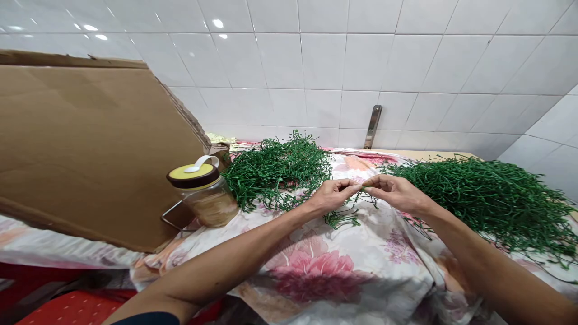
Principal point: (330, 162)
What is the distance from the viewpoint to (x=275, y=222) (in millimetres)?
258

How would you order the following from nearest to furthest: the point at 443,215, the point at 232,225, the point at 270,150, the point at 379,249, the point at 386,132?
the point at 443,215, the point at 379,249, the point at 232,225, the point at 270,150, the point at 386,132

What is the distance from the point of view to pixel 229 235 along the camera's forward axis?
1.016ft

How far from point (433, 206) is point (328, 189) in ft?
0.608

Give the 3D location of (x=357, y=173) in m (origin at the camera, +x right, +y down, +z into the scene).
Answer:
(0.095, 0.052, 0.520)

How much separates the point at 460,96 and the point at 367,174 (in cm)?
53.5

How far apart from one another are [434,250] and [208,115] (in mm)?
1005

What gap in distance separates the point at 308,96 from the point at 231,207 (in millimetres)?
568

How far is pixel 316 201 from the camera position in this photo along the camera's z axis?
27.5 cm

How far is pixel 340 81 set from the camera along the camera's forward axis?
545mm

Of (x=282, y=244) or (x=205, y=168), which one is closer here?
(x=205, y=168)

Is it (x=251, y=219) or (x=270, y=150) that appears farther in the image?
(x=270, y=150)

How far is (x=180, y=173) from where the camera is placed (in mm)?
242

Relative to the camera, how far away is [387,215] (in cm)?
36.1

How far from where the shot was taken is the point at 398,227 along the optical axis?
329mm

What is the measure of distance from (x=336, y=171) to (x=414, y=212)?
31.0cm

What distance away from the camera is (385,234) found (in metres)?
0.313

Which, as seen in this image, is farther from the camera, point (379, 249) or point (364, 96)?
point (364, 96)

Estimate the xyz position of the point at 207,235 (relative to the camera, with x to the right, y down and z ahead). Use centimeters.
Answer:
(-25.9, 20.1, 30.7)

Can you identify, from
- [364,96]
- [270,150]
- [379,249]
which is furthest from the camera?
[364,96]

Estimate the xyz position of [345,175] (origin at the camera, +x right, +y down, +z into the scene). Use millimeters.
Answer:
(53, 59, 512)

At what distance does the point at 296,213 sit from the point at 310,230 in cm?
9.3

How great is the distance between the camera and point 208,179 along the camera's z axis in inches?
10.12
